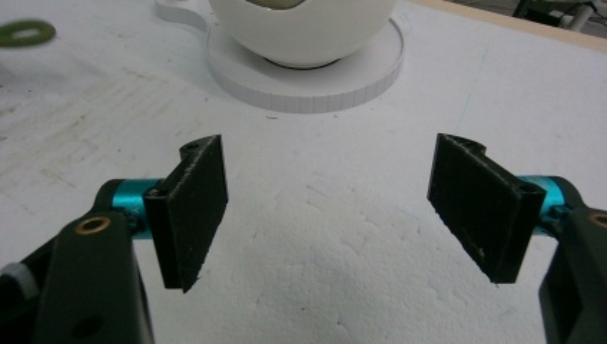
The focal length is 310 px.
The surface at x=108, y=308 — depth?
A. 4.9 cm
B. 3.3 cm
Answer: A.
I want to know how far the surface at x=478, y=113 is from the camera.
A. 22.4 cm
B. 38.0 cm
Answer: A.
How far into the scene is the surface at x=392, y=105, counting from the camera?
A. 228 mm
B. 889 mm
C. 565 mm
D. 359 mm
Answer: A.
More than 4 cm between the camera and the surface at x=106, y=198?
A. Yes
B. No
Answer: A.
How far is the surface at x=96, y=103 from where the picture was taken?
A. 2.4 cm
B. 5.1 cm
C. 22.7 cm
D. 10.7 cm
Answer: C.
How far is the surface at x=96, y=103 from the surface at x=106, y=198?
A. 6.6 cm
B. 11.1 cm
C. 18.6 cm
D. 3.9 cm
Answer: C.
